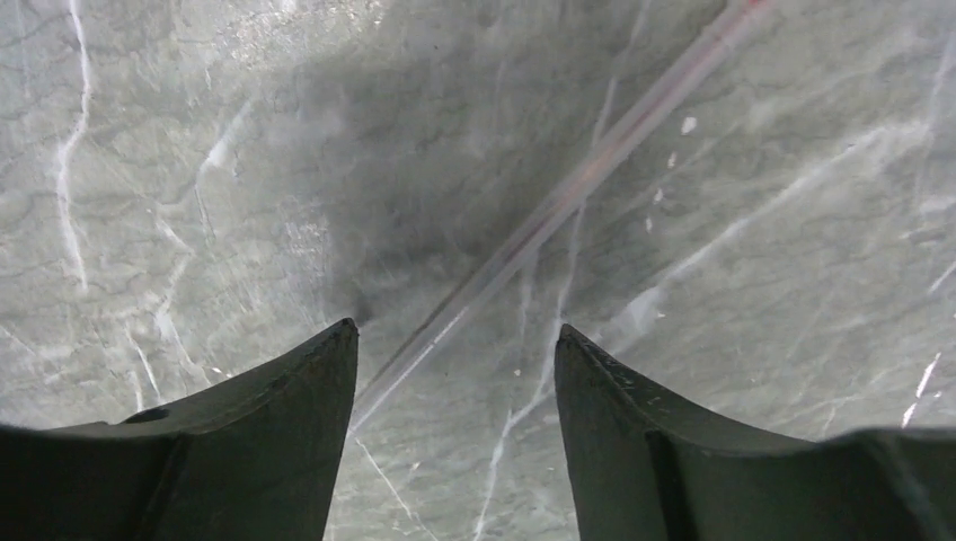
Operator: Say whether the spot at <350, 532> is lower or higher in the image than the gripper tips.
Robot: lower
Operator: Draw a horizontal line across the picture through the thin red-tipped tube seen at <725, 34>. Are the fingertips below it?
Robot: yes
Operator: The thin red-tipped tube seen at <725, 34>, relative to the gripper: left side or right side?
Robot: right
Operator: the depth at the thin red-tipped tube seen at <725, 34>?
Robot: approx. 116 mm
